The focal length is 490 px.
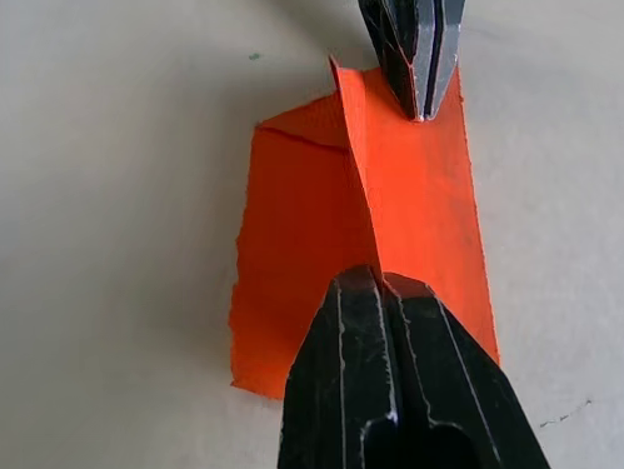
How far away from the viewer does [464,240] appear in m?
0.15

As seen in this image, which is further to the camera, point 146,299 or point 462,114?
point 462,114

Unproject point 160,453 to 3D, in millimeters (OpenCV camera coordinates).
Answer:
(-30, 44, 101)

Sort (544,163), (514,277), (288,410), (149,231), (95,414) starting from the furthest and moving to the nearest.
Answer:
1. (544,163)
2. (514,277)
3. (149,231)
4. (95,414)
5. (288,410)

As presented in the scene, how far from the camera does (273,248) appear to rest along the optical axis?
12.6cm

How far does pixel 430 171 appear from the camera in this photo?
0.15 meters

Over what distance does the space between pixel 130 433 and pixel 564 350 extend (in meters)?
0.12

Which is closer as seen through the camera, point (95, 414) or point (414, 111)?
point (95, 414)

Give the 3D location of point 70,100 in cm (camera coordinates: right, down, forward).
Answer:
(-6.5, -3.6, 13.4)

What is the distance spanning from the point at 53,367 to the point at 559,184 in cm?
17.2

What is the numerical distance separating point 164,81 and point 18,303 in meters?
0.07

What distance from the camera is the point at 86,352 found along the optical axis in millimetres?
106

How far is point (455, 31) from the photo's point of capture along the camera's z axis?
0.14 m

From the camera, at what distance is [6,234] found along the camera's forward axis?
0.371ft

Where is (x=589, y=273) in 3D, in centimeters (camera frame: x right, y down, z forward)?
(9.7, 1.4, 16.4)

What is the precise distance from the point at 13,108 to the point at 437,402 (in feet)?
0.41

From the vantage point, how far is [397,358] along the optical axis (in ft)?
0.22

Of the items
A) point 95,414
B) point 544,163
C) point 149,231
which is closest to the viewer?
point 95,414

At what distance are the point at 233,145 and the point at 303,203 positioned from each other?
0.03m

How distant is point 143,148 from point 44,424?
0.07 m

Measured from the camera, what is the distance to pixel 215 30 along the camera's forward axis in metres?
0.16

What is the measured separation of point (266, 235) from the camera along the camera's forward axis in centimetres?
12.8

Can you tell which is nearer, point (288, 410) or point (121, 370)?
point (288, 410)
